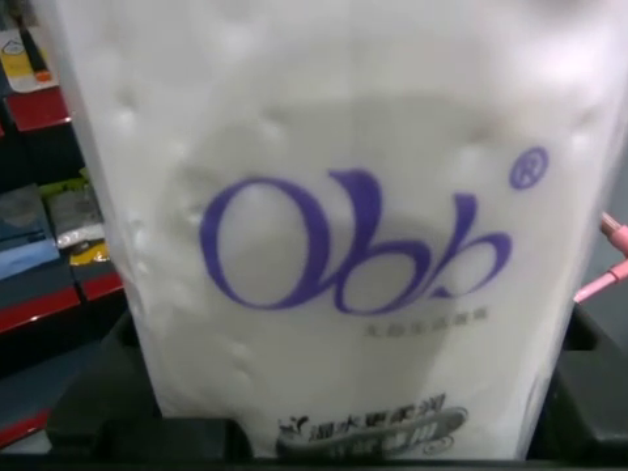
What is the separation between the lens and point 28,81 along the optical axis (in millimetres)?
536

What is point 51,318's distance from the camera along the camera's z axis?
33.28 inches

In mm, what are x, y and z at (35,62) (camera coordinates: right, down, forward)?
(-368, -229, 557)

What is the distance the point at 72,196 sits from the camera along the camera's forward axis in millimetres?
924

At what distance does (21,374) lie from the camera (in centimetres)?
109.6

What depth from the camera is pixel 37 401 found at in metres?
1.074

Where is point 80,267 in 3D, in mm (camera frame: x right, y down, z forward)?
(-476, 66, 861)

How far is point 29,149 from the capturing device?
2.923 ft

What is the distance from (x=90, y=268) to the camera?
0.865 meters

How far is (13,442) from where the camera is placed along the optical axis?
106.2 cm

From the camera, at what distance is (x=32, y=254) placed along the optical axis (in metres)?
0.821

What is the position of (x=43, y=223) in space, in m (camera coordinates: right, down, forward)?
(-0.550, -0.025, 0.858)

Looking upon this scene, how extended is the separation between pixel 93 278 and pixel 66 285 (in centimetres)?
5.1
